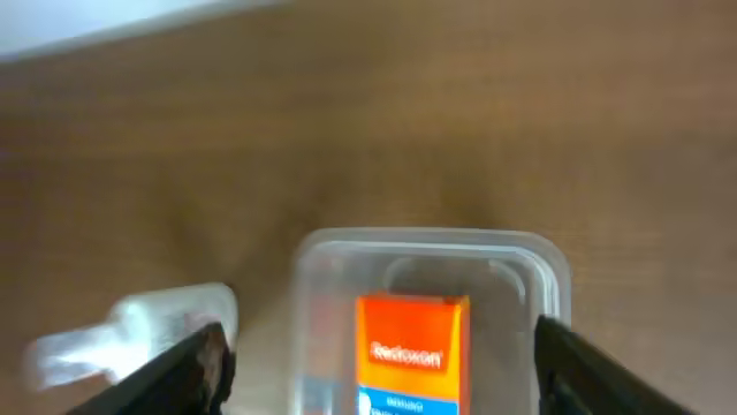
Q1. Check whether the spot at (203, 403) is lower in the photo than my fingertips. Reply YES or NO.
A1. YES

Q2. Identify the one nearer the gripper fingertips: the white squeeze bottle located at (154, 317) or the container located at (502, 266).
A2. the container

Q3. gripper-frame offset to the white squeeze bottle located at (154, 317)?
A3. left: 15.6 cm, down: 11.8 cm, forward: 14.2 cm

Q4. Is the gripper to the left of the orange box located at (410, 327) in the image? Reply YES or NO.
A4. YES

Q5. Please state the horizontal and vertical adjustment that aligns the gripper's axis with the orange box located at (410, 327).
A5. right: 2.3 cm, down: 6.6 cm

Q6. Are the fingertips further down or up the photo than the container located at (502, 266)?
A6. down

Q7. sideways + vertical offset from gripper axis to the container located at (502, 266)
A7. right: 9.3 cm, down: 7.3 cm

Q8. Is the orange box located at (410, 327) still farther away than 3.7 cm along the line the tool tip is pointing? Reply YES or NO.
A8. YES

